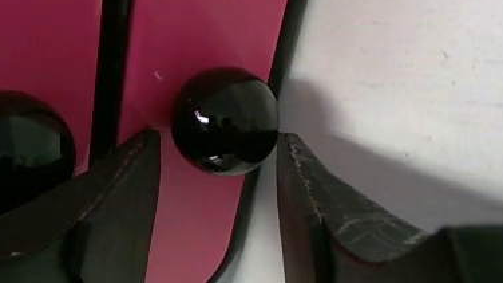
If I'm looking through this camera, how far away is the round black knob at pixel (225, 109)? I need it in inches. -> ~5.2 inches
